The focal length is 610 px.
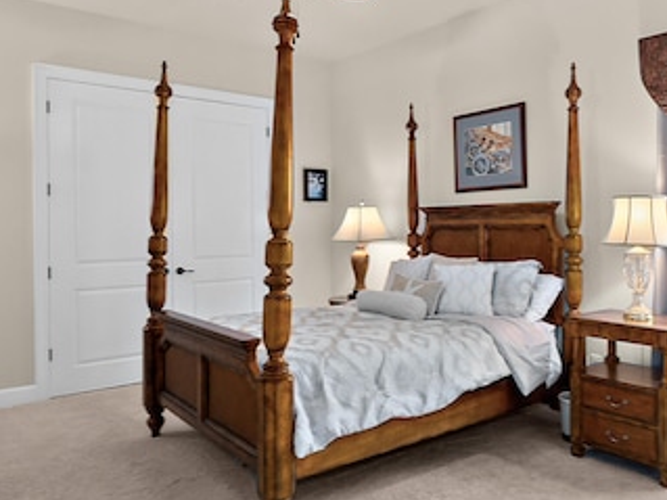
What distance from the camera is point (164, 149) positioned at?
3809 millimetres

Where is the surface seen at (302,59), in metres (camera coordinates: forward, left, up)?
(5.98, 0.27, 1.84)

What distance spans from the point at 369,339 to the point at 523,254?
1.51 m

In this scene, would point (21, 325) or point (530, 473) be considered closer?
point (530, 473)

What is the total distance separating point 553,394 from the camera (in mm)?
3699

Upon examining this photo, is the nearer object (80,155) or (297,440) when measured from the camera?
(297,440)

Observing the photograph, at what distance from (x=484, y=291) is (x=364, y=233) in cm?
166

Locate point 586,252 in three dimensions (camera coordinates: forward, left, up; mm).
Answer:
(3722, -1636, -14)

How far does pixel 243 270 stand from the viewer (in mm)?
5720

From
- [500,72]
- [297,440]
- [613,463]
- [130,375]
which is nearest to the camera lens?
[297,440]

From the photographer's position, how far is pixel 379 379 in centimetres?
287

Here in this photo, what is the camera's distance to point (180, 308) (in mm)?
5425

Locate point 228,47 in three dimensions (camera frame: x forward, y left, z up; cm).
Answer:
(558, 88, 180)

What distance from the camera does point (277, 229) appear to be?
259 cm

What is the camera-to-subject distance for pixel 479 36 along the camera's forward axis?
14.6 ft

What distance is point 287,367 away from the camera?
2.60 metres

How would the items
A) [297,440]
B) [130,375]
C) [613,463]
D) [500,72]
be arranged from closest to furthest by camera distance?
[297,440] → [613,463] → [500,72] → [130,375]

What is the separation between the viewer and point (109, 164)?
5113 mm

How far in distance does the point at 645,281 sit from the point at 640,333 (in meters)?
0.36

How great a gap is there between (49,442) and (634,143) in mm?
3876

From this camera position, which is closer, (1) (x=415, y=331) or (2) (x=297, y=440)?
(2) (x=297, y=440)

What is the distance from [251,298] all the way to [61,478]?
2.61 m

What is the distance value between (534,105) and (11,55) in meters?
3.72
